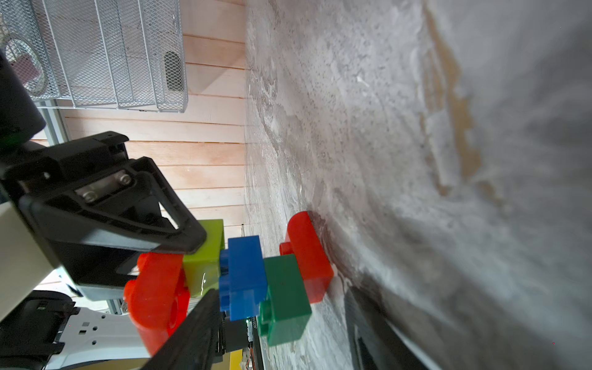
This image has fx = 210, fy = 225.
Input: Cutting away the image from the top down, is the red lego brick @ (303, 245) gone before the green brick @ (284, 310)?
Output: Yes.
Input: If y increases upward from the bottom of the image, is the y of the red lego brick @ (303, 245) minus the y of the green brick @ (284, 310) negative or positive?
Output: Positive.
